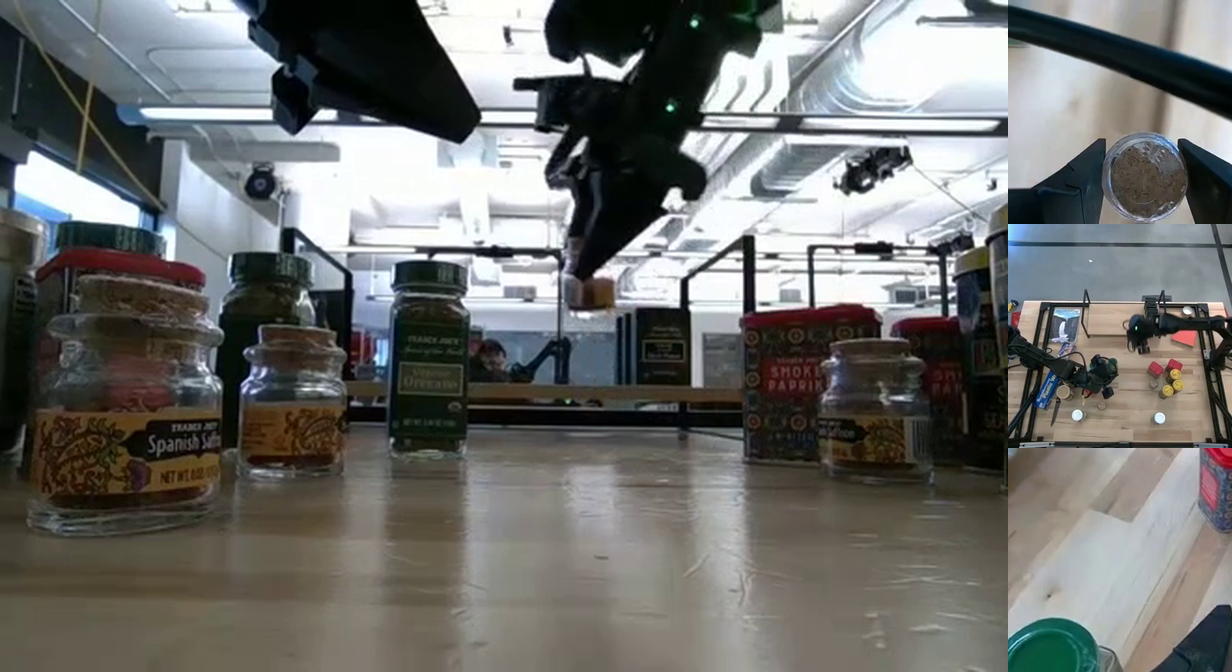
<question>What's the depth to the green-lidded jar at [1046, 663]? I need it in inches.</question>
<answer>~6.4 inches.</answer>
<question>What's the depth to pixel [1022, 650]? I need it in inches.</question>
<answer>~6.6 inches.</answer>
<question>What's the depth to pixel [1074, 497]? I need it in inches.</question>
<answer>~14.5 inches.</answer>
